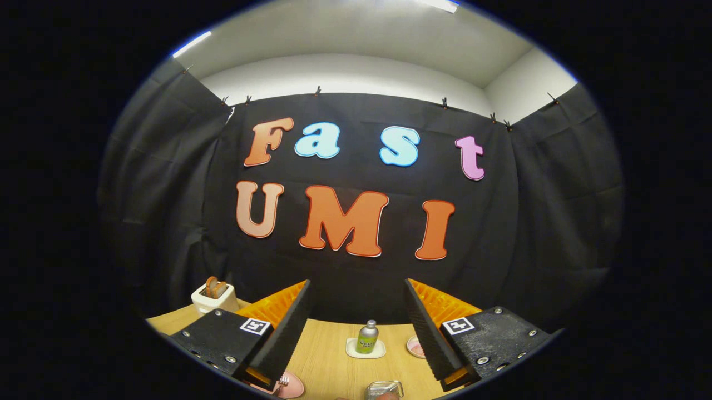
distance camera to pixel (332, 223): 767 mm.
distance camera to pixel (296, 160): 796 mm.
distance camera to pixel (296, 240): 771 mm.
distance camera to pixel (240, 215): 784 mm.
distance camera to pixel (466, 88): 966 mm.
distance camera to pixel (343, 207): 771 mm.
